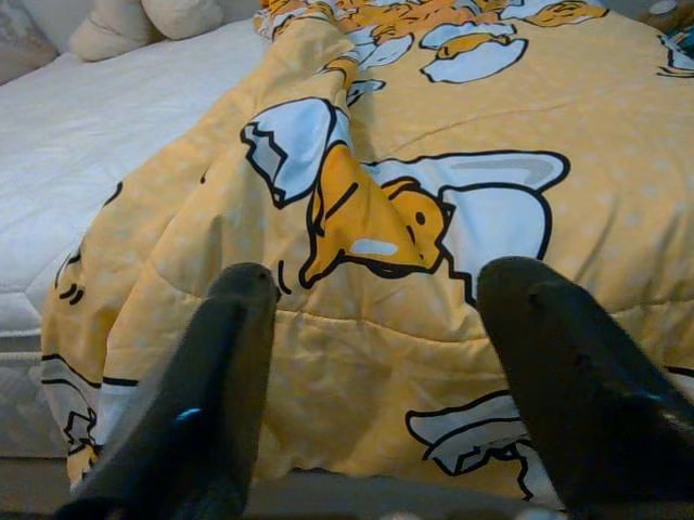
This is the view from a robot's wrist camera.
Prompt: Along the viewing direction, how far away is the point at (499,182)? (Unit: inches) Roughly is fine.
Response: 14

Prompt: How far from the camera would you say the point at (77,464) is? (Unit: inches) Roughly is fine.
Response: 19

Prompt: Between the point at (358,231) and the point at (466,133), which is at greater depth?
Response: point at (466,133)

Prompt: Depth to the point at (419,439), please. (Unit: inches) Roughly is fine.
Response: 15

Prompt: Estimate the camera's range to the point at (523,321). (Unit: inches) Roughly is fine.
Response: 3

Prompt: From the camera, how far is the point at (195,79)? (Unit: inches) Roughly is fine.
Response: 37

